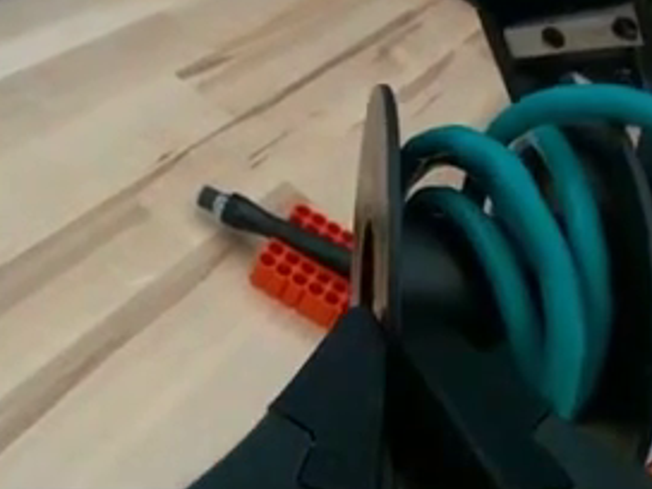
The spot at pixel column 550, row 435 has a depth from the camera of 7 centimetres.
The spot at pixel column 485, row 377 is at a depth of 8 centimetres.
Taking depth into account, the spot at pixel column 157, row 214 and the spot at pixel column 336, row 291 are 9 centimetres apart.
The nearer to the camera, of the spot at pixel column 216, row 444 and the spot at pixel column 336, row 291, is the spot at pixel column 216, row 444.
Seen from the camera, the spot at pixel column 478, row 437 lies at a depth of 7 centimetres.
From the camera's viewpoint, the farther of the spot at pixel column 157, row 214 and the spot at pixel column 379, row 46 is the spot at pixel column 379, row 46.
